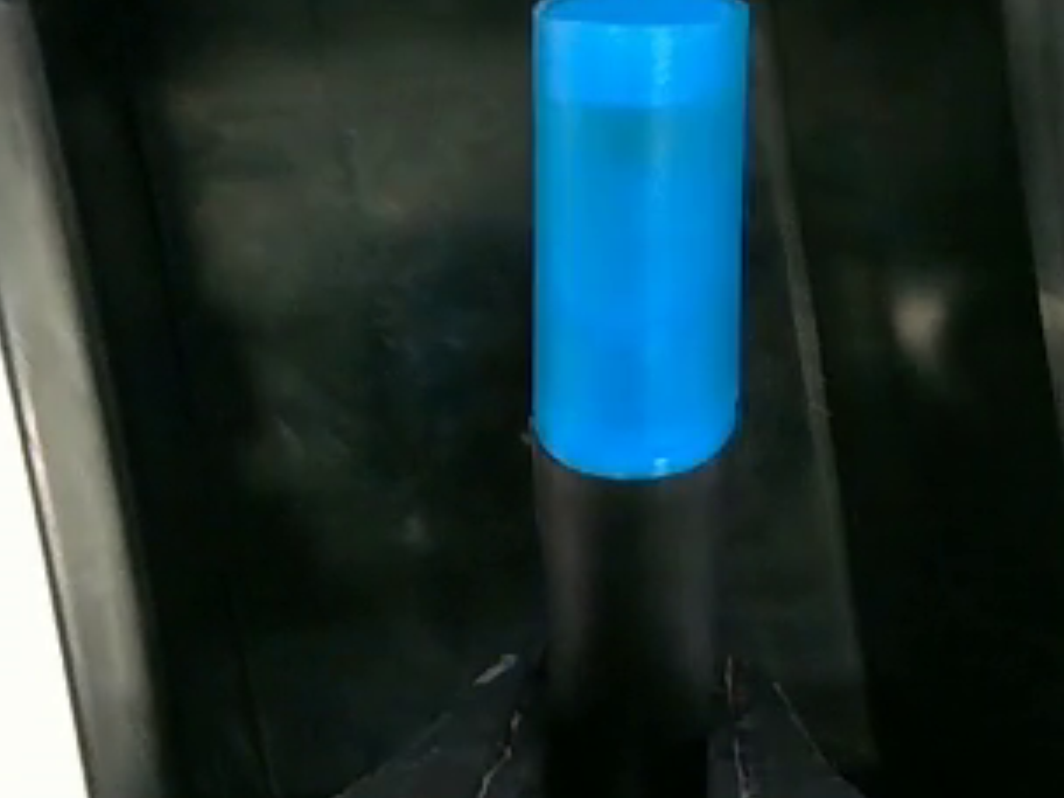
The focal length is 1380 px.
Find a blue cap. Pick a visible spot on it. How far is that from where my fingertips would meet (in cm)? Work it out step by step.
Where the fingertips would meet: pixel (637, 681), depth ~ 14.9 cm
Blue cap: pixel (642, 68), depth ~ 8.9 cm
Forward = object depth - fingertip depth = 8.9 - 14.9 = -6.0 cm
Right of the fingertips ~ 0.3 cm
Down from the fingertips ~ -4.6 cm
Total distance = sqrt(forward**2 + right**2 + down**2) = sqrt((-6.0)**2 + 0.3**2 + (-4.6)**2) = 7.6 cm
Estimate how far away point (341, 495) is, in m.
0.212
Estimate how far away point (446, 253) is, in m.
0.214
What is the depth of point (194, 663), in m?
0.157
